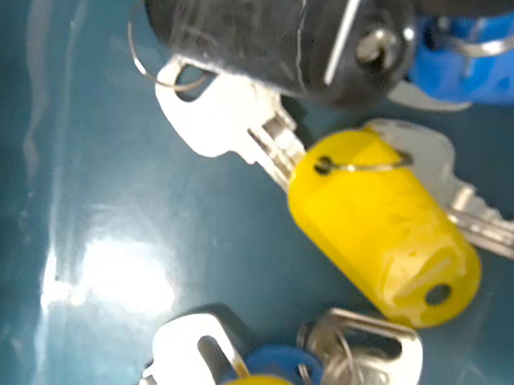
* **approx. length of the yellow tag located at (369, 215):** 1.8 inches
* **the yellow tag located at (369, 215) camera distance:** 3.4 inches
